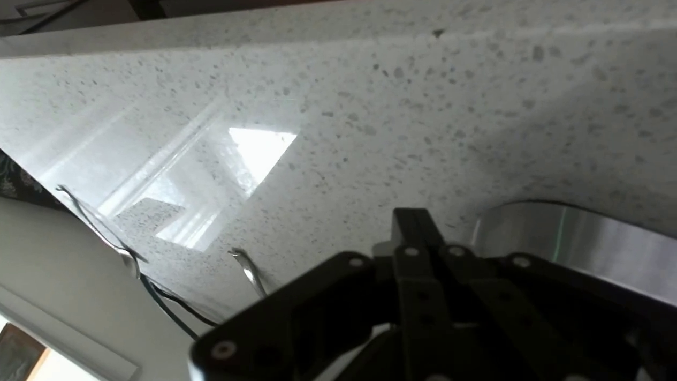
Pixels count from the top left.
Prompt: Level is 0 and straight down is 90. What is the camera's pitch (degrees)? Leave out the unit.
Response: 33

